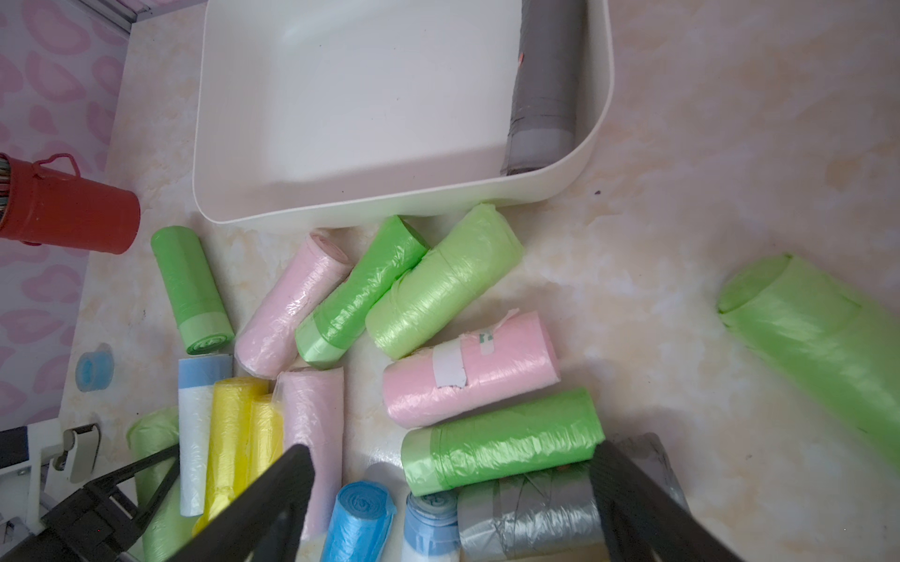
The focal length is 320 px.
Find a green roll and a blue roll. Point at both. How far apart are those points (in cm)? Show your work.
Green roll: at (198, 309), depth ≈ 34.6 cm
Blue roll: at (363, 512), depth ≈ 25.9 cm
Difference across the image ≈ 25.2 cm
Depth difference = 34.6 - 25.9 = 8.7 cm
Total distance = √(difference across the image² + depth difference²) = √(25.2² + 8.7²) = 26.7 cm
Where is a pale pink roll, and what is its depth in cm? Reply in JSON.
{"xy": [511, 366], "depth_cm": 21.4}
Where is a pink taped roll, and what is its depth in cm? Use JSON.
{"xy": [307, 395], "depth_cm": 27.3}
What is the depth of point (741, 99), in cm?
22.3
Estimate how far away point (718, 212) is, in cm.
22.2
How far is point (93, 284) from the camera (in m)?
0.485
